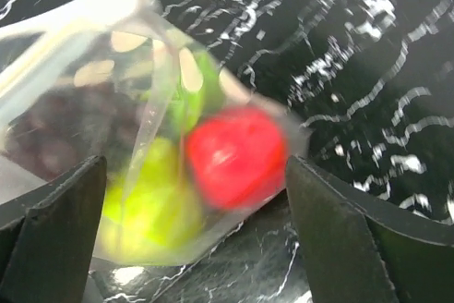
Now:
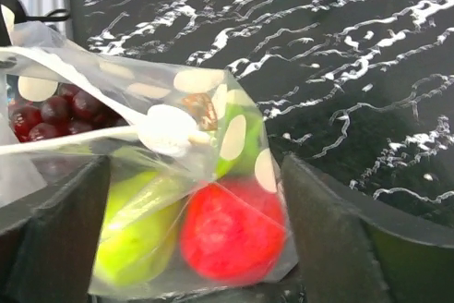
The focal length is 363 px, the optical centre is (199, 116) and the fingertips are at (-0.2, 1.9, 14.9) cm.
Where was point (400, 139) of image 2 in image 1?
[302, 71]
